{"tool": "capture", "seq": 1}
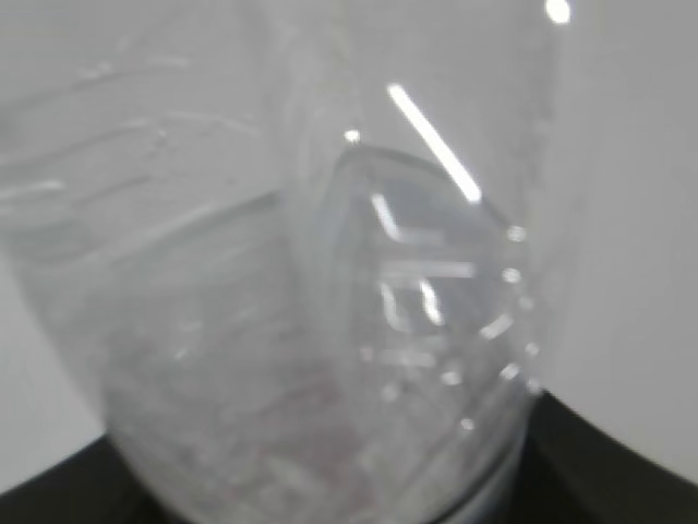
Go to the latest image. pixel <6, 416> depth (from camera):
0.188 m
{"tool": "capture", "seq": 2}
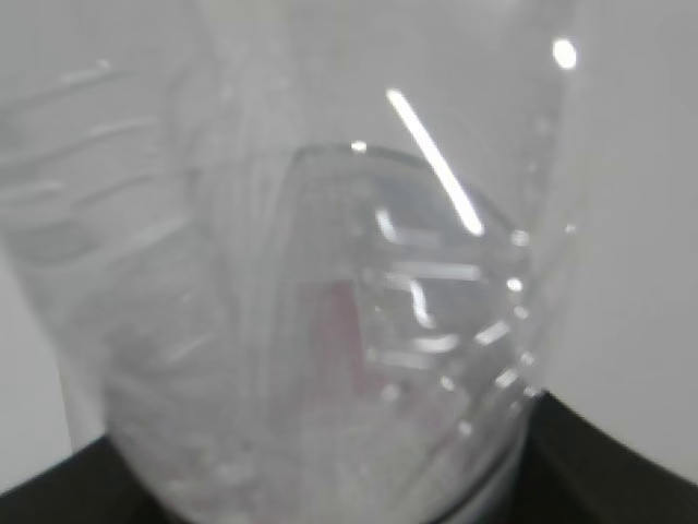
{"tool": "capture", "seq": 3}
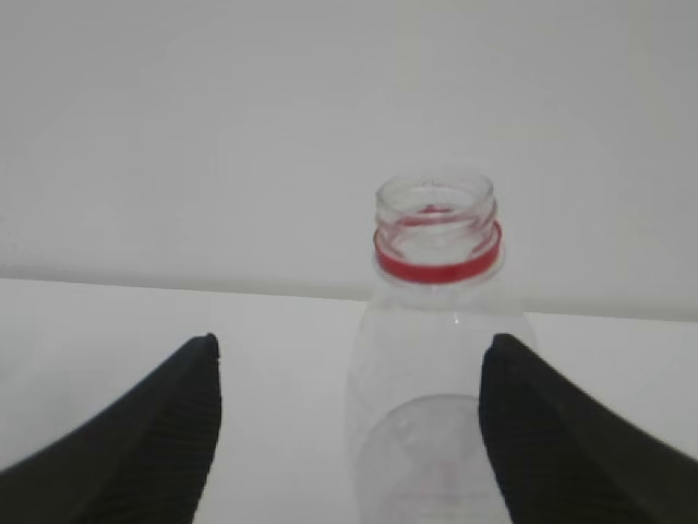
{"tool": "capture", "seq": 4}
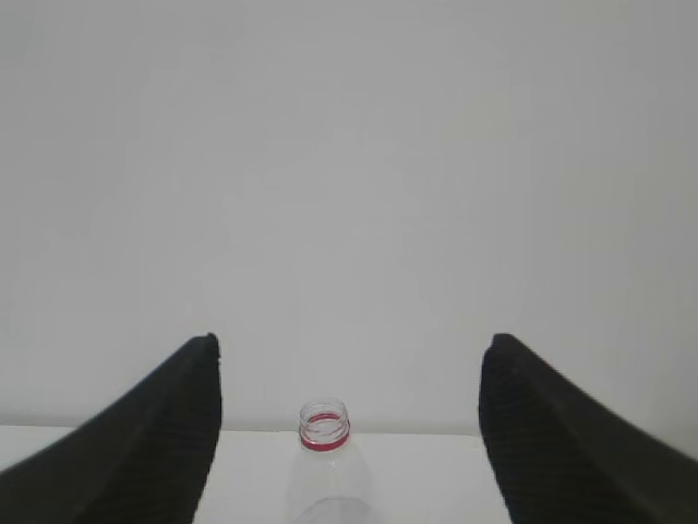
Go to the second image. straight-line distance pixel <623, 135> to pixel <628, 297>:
0.093 m
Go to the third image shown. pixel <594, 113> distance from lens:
0.363 m
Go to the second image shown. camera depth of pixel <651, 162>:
0.305 m
